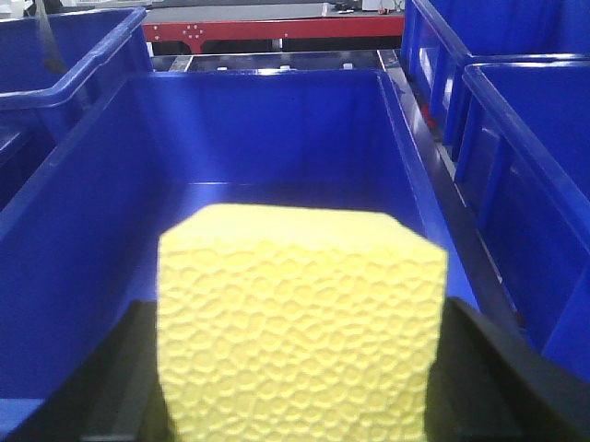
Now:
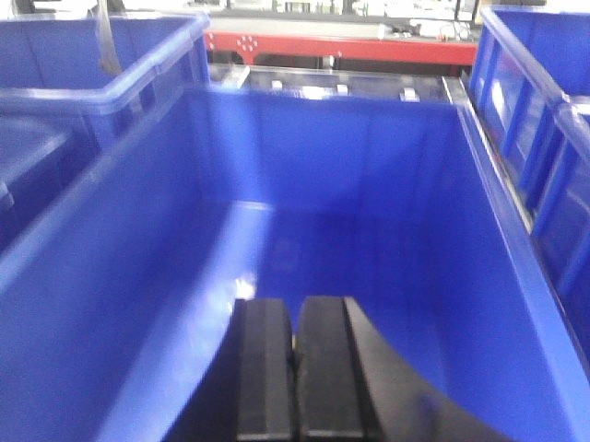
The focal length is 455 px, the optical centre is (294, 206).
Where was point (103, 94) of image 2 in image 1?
[51, 91]
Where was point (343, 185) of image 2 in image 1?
[287, 155]
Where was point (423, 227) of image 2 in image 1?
[362, 185]
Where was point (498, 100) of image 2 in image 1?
[425, 65]
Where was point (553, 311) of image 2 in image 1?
[444, 228]
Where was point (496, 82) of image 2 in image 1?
[422, 48]
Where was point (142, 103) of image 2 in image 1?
[90, 97]
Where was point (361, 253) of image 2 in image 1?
hidden
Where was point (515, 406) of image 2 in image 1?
hidden
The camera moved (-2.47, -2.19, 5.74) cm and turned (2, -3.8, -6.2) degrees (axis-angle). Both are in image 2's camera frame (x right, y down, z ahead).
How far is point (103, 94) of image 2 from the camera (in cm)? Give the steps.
Same point in image 1: (51, 91)
Lens distortion: small
Corrected for the turn = (51, 91) rotated by (-2, 3.8, 6.2) degrees = (103, 88)
Disparity in y = 88 - 94 = -6 px, too small to triangulate
Depth ≈ 46.2 cm
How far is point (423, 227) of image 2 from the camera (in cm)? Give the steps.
Same point in image 1: (362, 185)
Lens distortion: small
Corrected for the turn = (362, 185) rotated by (-2, 3.8, 6.2) degrees = (394, 210)
Disparity in x = 394 - 423 = -29 px
Pixels from centre = 394 - 294 = 100 px
Depth = (focal length · move right - pixels from centre · move ahead) / disparity = (455 · (-2.47) - 100 · 5.74) / (-29) = (-1123.85 - 574) / (-29) = -1697.85 / (-29) = 58.5 cm
